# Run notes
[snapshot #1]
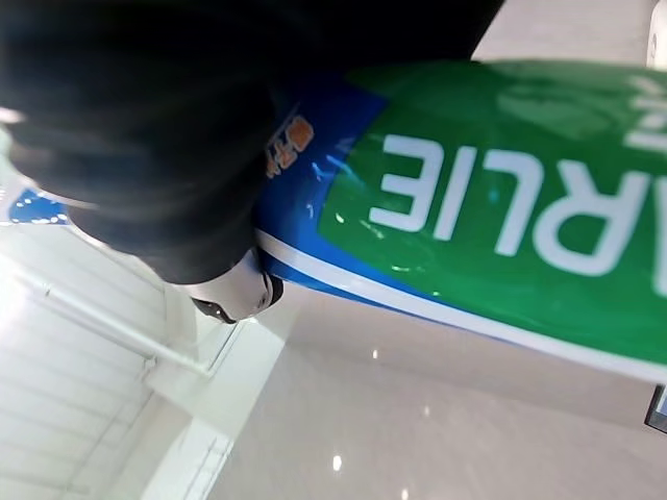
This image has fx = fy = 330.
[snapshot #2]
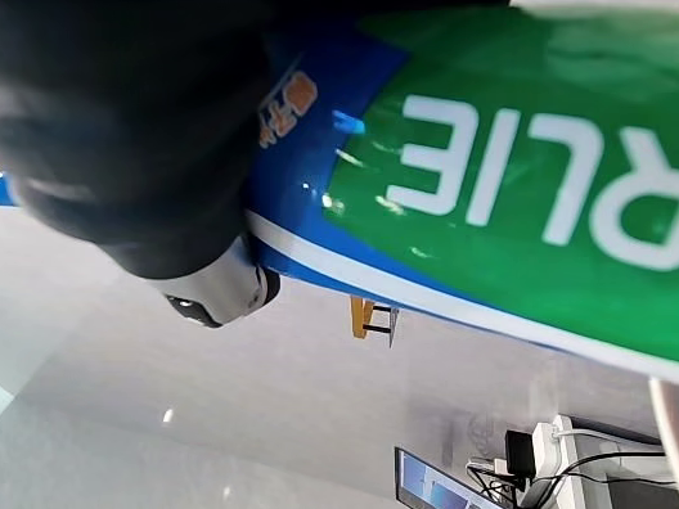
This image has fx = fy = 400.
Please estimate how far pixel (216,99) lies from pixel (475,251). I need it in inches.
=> 3 inches
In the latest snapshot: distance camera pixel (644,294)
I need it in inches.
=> 3 inches
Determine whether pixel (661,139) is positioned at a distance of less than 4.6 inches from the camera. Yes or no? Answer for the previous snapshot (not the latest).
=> yes
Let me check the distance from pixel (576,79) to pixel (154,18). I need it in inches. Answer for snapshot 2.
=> 3 inches
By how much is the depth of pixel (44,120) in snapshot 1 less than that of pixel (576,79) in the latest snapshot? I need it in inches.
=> 1 inch
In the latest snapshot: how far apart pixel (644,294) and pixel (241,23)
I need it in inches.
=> 4 inches
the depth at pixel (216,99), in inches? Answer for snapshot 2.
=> 3 inches
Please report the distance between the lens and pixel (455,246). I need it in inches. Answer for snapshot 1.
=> 4 inches
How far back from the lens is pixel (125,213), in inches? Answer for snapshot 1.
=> 3 inches
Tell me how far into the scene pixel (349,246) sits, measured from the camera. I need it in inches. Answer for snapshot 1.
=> 4 inches
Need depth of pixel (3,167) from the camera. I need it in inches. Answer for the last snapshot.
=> 3 inches
